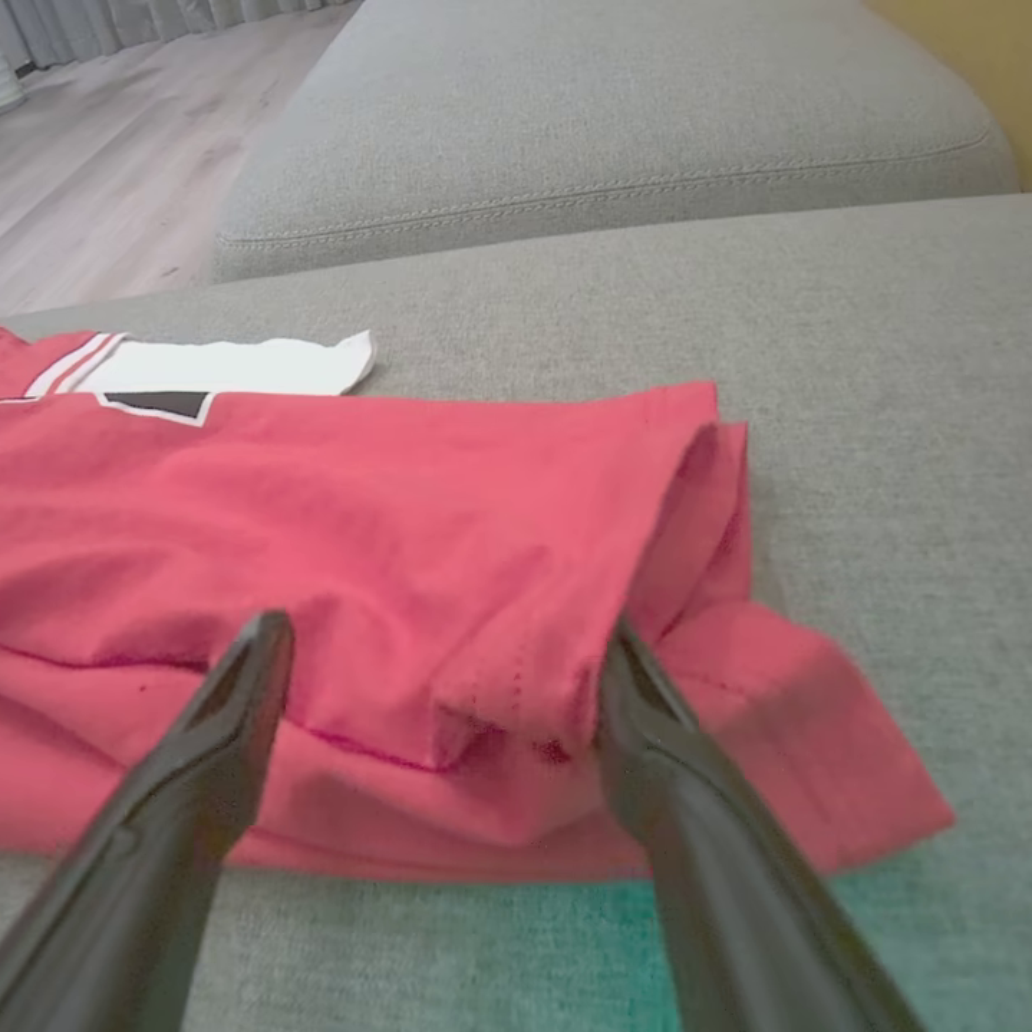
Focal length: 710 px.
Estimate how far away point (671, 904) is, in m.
0.072
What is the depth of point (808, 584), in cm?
15.5
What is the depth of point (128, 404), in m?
0.215
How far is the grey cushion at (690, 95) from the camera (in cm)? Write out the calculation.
True size ~ 49.1 cm
Edges: (256, 145), (943, 66)
Size in the image = sqrt((943 - 256)**2 + (145 - 66)**2) = 692 px
Distance from the camera = focal length * true size / size in the image = 710 * 49.1 / 692 = 50.4 cm
